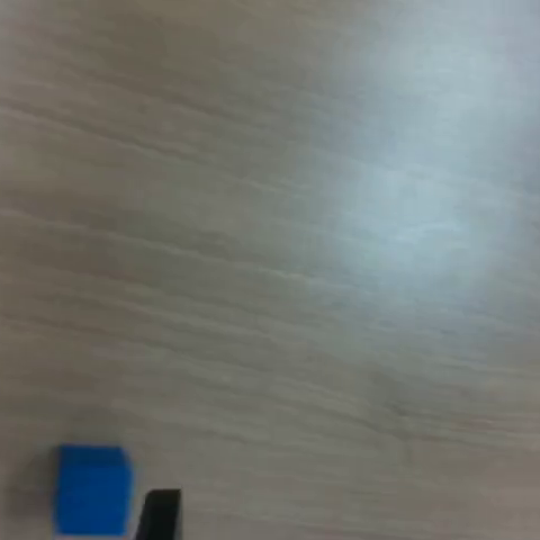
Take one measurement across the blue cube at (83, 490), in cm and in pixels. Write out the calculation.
True size ≈ 2.6 cm
Edge pixels: (57, 489), (130, 493)
Apparent size = √((130 - 57)² + (493 - 489)²) = 73 px
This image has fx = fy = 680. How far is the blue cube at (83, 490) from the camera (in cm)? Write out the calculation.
Depth = focal length · true size / apparent size = 680 · 2.6 / 73 = 24.2 cm
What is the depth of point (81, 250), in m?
0.268
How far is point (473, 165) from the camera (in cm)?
31.6
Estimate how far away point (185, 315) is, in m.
0.281
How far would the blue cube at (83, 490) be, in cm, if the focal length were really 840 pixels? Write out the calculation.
Depth = focal length · true size / apparent size = 840 · 2.6 / 73 = 29.9 cm
